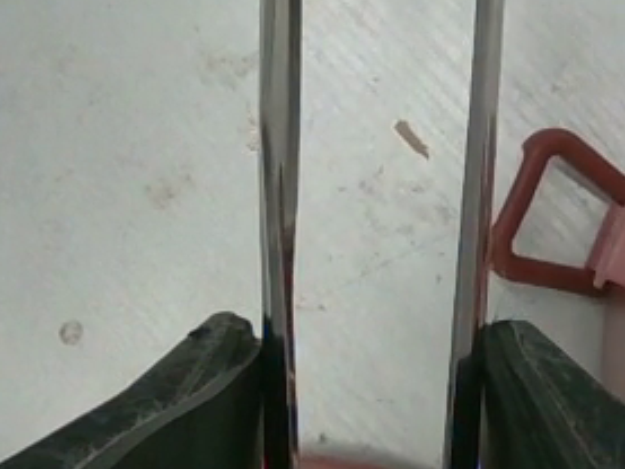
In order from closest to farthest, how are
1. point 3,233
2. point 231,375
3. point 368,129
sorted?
point 231,375
point 368,129
point 3,233

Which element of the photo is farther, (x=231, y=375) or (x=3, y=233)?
(x=3, y=233)

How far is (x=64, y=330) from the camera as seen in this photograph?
11.10 inches

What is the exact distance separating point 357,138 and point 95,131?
0.075m

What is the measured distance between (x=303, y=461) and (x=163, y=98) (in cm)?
10.7

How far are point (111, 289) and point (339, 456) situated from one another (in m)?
0.079

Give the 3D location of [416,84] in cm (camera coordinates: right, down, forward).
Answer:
(2.8, -4.1, 26.3)

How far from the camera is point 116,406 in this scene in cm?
10.7

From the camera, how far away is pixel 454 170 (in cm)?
26.0

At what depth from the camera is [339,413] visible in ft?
0.867

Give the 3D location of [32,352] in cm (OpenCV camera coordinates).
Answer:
(-7.8, 3.3, 28.4)

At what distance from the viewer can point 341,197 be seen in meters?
0.267

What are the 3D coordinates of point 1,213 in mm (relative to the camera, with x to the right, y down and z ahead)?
(-89, -6, 287)

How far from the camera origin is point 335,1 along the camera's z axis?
0.269 metres

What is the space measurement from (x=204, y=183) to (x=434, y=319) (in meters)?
0.074

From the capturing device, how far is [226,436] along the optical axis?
11.3 centimetres

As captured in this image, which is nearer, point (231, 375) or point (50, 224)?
point (231, 375)

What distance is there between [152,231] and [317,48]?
0.224ft

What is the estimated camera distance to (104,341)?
279 millimetres

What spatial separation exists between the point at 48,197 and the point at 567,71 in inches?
5.86

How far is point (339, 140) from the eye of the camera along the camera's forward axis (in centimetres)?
26.7

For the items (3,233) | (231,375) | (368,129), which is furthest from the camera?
(3,233)
